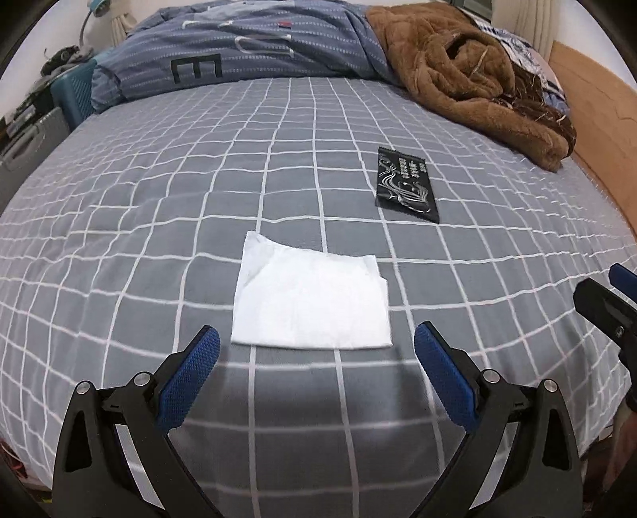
Query: Can you estimate how long the white paper slip is? Roughly is fine.
Result: It's 97 millimeters long.
Query: Say which is more distant from the camera: the white paper slip or the black wet-wipe packet.
Result: The black wet-wipe packet, it's more distant.
Query: How far is the white paper slip at pixel (295, 297) located from the black wet-wipe packet at pixel (403, 187)? Roughly is fine.
Result: My estimate is 147 millimeters.
Query: What is the depth value of the grey checked bedsheet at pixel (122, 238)? Roughly is fine.
Result: The depth is 168 millimeters.
